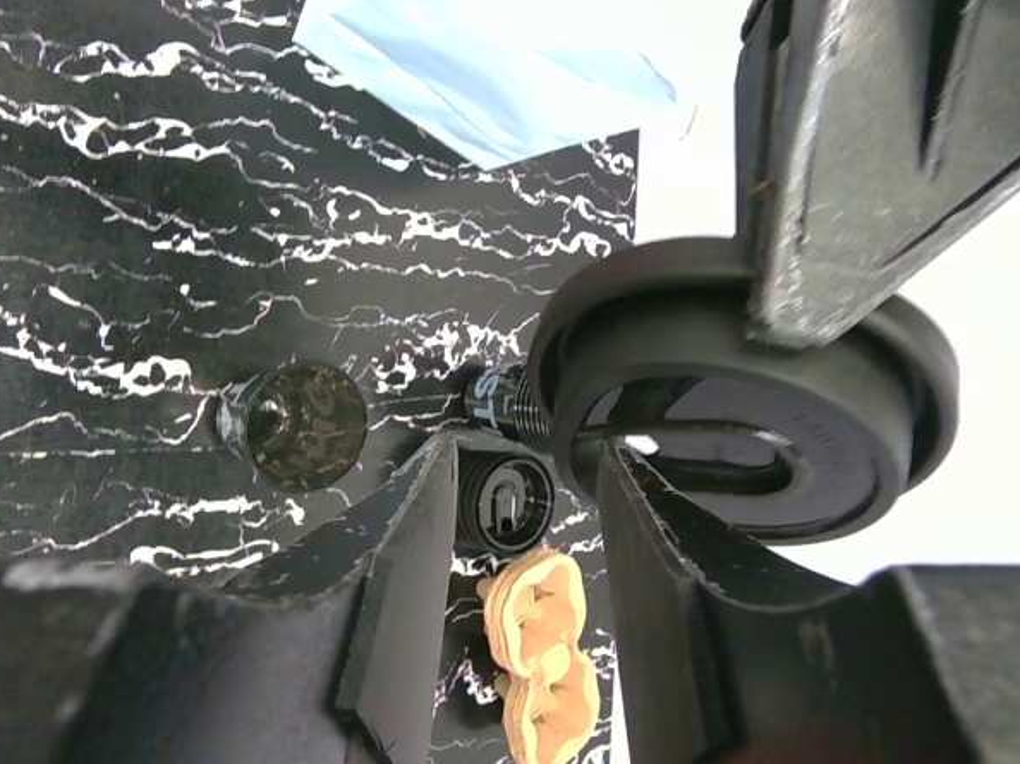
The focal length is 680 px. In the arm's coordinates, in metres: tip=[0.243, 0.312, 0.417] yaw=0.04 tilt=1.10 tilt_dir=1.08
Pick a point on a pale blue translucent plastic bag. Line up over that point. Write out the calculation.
Pale blue translucent plastic bag: pixel (495, 43)
Going straight down, the gripper lands at: (95, 394)
Offset right in the image: about 0.196 m
Offset up in the image: about 0.234 m
Image right, in the arm's axes = (cos(yaw), sin(yaw)) = (cos(0.04), sin(0.04)) = (0.999, 0.040)
Image up, in the arm's axes = (-sin(yaw), cos(yaw)) = (-0.040, 0.999)
Move = offset right * image right + offset up * image up = 0.196 * (0.999, 0.040) + 0.234 * (-0.040, 0.999) = (0.186, 0.242) m
Target = tip + move = (0.243, 0.312) + (0.186, 0.242) = (0.429, 0.554) m
Length of the move = sqrt(0.186^2 + 0.242^2) = 0.305 m
Already lined up (within 0.02 m)? 0.305 >= 0.02, so no
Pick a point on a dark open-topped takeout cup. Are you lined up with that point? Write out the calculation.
Dark open-topped takeout cup: pixel (306, 426)
Going straight down, the gripper lands at: (95, 394)
Offset right in the image: about 0.136 m
Offset up in the image: about -0.028 m
Image right, in the arm's axes = (cos(yaw), sin(yaw)) = (cos(0.04), sin(0.04)) = (0.999, 0.040)
Image up, in the arm's axes = (-sin(yaw), cos(yaw)) = (-0.040, 0.999)
Move = offset right * image right + offset up * image up = 0.136 * (0.999, 0.040) + (-0.028) * (-0.040, 0.999) = (0.137, -0.023) m
Target = tip + move = (0.243, 0.312) + (0.137, -0.023) = (0.380, 0.289) m
Length of the move = sqrt(0.137^2 + (-0.023)^2) = 0.139 m
Lined up (within 0.02 m)? 0.139 >= 0.02, so no
